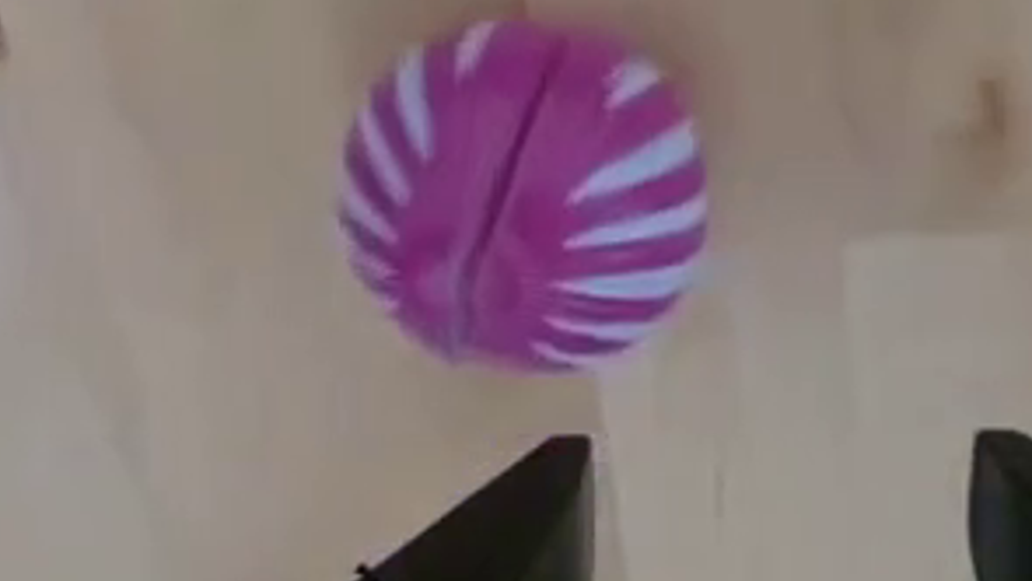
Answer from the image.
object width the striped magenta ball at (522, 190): 0.052 m.
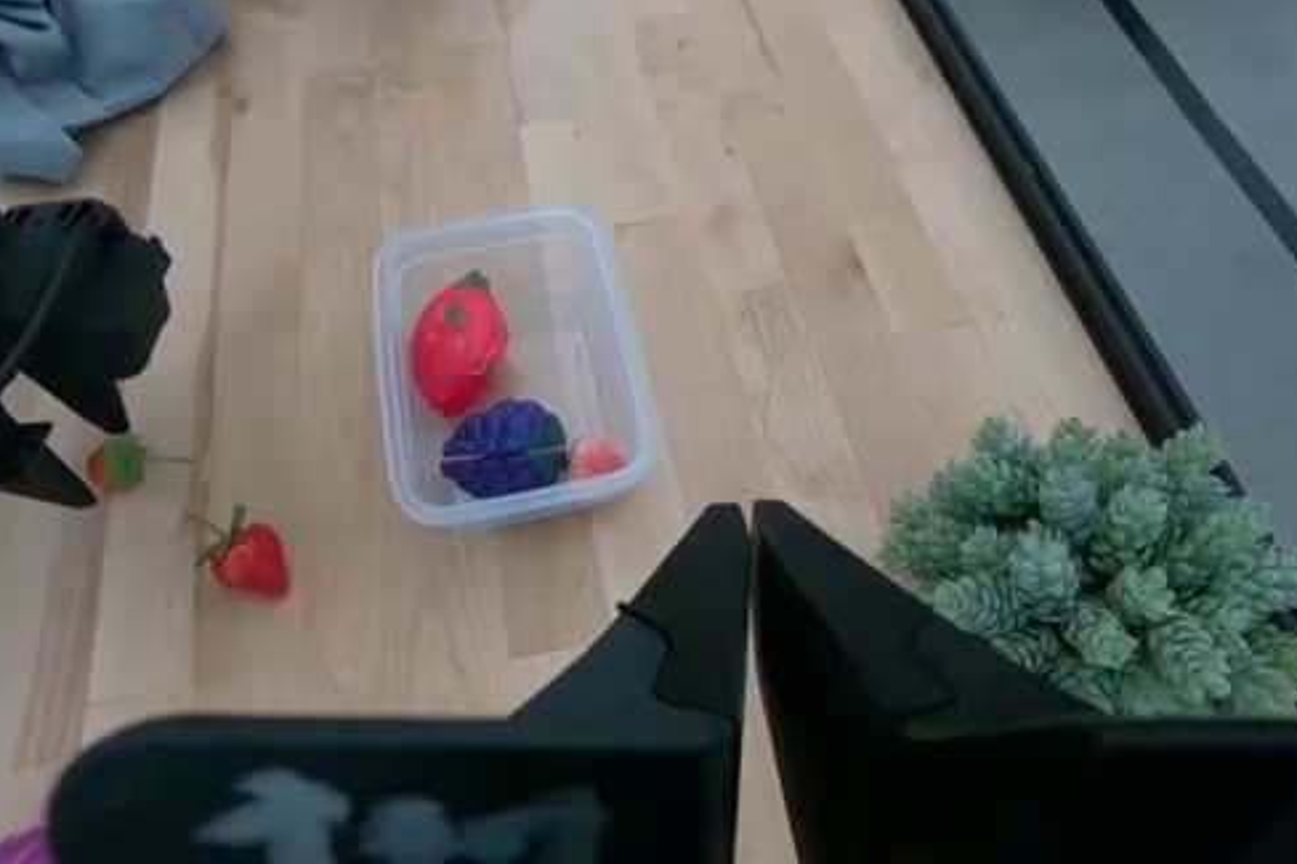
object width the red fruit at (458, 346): 0.054 m.
